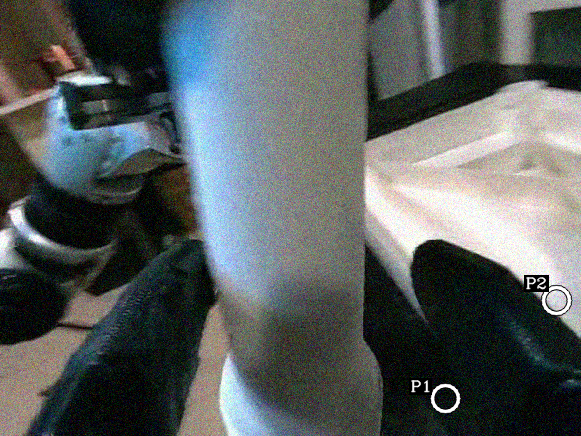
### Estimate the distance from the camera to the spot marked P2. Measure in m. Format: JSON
{"value_m": 0.290}

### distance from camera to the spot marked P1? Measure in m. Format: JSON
{"value_m": 0.253}

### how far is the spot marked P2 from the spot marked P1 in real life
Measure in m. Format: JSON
{"value_m": 0.131}

